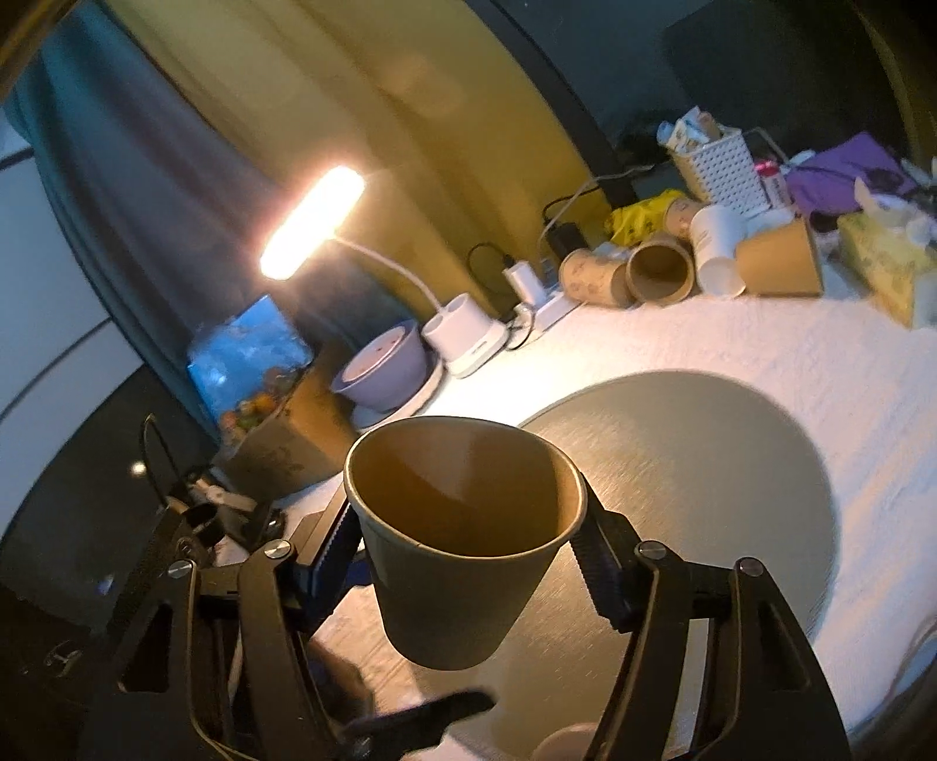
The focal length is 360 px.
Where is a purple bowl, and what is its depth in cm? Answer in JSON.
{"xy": [388, 371], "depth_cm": 48.3}
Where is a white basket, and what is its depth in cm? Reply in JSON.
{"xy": [717, 172], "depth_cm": 30.9}
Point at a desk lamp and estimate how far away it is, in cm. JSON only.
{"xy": [460, 331], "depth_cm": 52.4}
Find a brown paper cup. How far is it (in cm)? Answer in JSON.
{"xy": [659, 270], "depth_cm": 34.6}
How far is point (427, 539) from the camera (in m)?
0.132
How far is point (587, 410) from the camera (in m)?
0.304
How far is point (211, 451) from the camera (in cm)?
57.3
